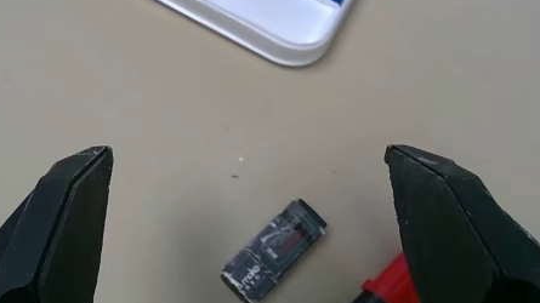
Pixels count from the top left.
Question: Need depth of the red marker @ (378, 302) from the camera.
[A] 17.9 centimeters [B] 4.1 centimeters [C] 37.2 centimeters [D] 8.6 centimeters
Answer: A

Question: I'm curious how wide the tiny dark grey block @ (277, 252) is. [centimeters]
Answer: 1.8 centimeters

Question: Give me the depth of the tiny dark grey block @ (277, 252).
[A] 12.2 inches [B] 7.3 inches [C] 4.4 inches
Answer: B

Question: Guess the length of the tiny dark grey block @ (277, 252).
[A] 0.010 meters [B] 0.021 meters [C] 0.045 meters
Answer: C

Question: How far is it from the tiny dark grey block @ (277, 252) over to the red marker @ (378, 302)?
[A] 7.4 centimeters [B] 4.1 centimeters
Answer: B

